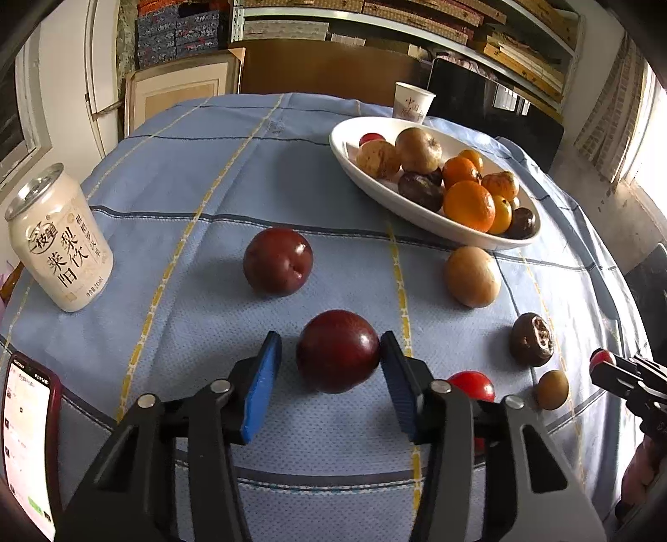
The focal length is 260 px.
Q1. Which sits in front relative to the camera, the small red fruit at (339,345) or the paper cup?
A1. The small red fruit, it seems.

Q2. What gripper opening do I need for the small red fruit at (339,345)?
A2. It's about 38 millimetres across.

Q3. Compute the norm of the vector from the small red fruit at (339,345) to the paper cup at (411,100).
A3. ~420 millimetres

